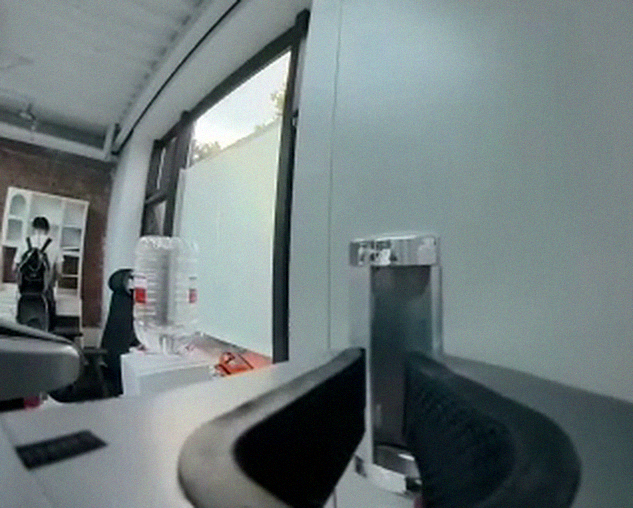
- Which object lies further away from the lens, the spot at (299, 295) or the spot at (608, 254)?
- The spot at (299, 295) is further away.
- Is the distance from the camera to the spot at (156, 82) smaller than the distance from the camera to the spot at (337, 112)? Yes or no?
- no
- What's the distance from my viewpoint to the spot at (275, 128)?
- Close to 1.554 m.
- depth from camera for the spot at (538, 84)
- Close to 0.068 m.
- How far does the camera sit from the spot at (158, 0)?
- Looks like 1.535 m.
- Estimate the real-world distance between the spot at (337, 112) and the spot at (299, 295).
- The distance is about 0.091 m.
